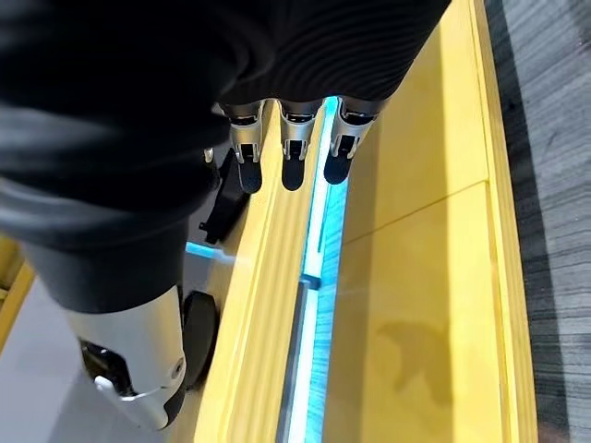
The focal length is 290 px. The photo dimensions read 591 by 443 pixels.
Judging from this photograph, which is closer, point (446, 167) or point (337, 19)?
point (337, 19)

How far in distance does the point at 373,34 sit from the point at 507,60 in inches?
27.12

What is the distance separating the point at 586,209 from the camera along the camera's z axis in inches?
14.89

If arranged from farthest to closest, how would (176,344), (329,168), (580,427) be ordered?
(580,427) → (329,168) → (176,344)

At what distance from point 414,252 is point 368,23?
0.41 metres

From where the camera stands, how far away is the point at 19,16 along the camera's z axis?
37mm

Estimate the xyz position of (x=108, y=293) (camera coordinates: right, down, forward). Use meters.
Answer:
(-0.037, 0.012, 0.062)

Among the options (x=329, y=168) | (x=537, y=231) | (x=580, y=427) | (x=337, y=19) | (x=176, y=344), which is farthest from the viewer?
(x=537, y=231)

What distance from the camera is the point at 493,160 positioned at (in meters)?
0.36

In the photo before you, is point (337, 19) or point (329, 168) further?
point (329, 168)

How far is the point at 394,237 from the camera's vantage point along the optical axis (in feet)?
1.57

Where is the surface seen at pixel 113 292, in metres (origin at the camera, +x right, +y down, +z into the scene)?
(-0.036, 0.012, 0.062)

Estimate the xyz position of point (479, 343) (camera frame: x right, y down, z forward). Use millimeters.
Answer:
(211, 115, 311)

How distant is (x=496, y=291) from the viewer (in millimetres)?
313

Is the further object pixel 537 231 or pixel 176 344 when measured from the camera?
pixel 537 231

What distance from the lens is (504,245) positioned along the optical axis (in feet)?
1.07

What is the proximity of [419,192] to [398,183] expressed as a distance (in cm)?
5.9

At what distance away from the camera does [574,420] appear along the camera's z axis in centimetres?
33.3

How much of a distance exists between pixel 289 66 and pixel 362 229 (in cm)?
52.5

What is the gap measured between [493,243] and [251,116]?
0.33m

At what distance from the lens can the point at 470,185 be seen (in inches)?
14.92

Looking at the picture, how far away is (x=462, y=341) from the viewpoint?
33.0 centimetres
